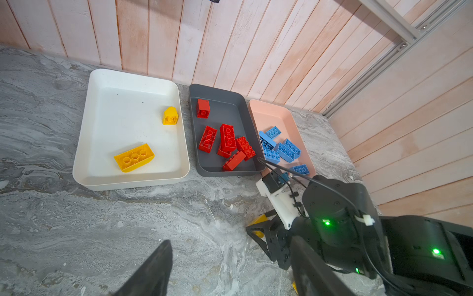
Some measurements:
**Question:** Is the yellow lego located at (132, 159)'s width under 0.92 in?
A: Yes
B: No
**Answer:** B

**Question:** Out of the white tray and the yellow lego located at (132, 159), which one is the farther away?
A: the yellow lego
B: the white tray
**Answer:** B

